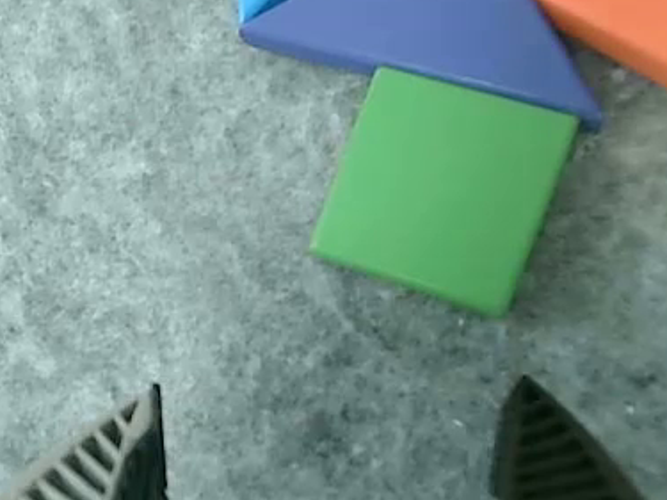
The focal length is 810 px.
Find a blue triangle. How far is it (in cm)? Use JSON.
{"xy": [438, 6], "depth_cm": 12.6}
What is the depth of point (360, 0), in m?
0.130
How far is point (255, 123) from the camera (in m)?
0.147
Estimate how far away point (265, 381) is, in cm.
13.7
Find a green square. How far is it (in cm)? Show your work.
Location: (445, 180)
Edges: (345, 153), (541, 219)
Size in the image = √((541 - 345)² + (219 - 153)²) = 207 px
Real size ≈ 3.0 cm
Depth = focal length · real size / size in the image = 810 · 3.0 / 207 = 11.7 cm
